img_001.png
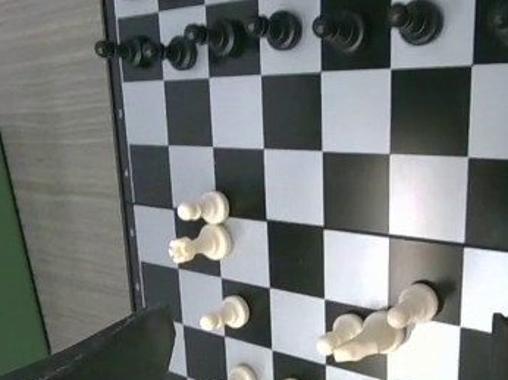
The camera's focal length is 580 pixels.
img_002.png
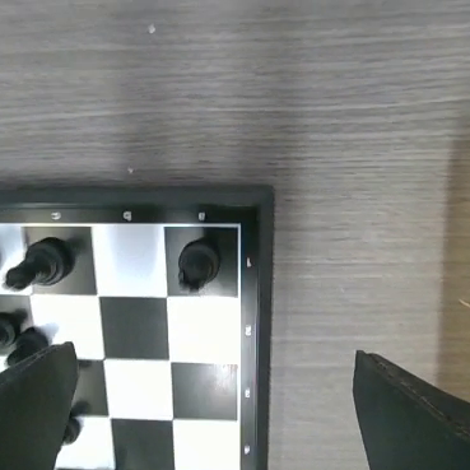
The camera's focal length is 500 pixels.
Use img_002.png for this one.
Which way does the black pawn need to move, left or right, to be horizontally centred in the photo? right
